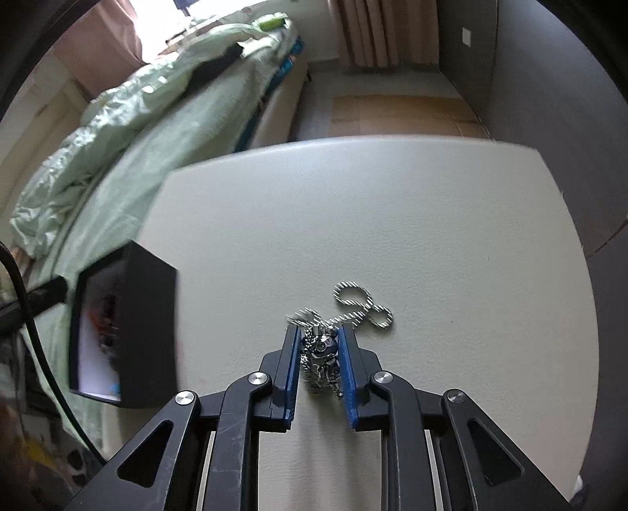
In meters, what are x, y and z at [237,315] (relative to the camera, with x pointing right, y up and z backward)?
(-0.056, -0.031, -0.161)

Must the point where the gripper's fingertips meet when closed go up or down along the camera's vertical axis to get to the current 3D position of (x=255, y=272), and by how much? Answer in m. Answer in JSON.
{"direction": "up", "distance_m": 0.036}

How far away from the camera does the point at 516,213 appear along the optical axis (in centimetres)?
13.5

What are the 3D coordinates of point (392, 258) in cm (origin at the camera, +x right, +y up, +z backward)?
(4.8, 0.8, -15.0)

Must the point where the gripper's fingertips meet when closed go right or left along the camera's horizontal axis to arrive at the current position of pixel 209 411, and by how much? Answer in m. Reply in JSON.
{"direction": "left", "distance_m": 0.036}

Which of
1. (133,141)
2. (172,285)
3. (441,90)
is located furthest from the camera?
(441,90)

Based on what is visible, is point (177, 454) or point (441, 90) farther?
point (441, 90)

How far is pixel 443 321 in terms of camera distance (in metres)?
0.127

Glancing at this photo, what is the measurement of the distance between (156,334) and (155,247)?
0.355ft

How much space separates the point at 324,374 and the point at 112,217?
0.386 metres

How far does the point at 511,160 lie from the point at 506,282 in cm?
12.4

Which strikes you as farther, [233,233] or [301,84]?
[301,84]

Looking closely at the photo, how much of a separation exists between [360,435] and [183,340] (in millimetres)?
143

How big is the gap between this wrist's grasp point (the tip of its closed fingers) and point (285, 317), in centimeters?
3.2

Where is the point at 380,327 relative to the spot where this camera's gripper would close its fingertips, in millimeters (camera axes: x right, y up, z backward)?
(36, 3, -6)

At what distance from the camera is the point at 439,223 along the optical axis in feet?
0.493

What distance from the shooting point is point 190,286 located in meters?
0.180

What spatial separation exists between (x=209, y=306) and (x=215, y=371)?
0.161 feet

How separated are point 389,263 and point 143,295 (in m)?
0.174

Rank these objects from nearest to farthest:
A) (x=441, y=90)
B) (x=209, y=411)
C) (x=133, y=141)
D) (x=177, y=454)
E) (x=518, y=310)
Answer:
(x=177, y=454) < (x=209, y=411) < (x=518, y=310) < (x=133, y=141) < (x=441, y=90)

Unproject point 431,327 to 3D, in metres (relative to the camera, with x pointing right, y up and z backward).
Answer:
(0.066, -0.033, -0.128)

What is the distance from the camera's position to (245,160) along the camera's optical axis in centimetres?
22.7

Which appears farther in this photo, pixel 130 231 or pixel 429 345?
pixel 130 231

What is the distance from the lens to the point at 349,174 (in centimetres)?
18.5

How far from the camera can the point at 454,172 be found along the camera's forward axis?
162 mm

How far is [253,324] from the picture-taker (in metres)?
0.156

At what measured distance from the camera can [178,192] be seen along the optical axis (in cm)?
23.8
